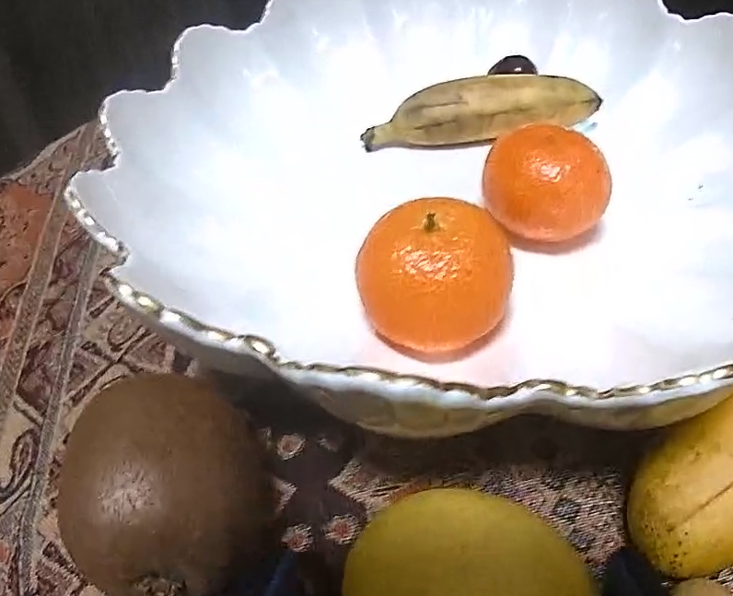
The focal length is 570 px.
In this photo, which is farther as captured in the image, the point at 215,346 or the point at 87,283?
the point at 87,283

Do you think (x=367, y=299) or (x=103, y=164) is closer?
(x=367, y=299)

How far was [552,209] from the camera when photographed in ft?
0.599

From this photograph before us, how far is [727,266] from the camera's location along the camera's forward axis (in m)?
0.172

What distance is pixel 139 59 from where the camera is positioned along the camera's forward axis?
1.656 feet

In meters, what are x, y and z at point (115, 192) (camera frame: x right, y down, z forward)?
(-0.085, -0.039, 0.177)

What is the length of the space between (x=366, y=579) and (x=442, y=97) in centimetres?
19.9

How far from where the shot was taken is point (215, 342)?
0.120 meters

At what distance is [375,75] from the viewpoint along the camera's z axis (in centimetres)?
27.9

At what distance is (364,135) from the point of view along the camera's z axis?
0.253 metres

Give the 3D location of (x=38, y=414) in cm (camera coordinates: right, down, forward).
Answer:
(-13.0, 3.8, 19.2)

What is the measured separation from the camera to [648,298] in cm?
17.8

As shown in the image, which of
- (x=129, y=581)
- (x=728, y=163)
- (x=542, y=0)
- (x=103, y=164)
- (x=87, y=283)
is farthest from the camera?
(x=103, y=164)

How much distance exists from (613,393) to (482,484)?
0.223ft

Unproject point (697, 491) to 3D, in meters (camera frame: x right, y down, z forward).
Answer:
(0.079, 0.044, 0.113)

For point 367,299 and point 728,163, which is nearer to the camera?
point 367,299

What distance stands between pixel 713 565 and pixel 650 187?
6.48 inches

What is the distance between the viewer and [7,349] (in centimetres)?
21.9

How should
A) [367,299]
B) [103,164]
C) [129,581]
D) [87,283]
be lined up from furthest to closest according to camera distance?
[103,164]
[87,283]
[367,299]
[129,581]

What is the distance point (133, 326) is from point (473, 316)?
13.6 cm

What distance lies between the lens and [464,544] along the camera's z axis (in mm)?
96

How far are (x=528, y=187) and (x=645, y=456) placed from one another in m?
0.095

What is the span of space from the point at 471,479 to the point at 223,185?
155 mm
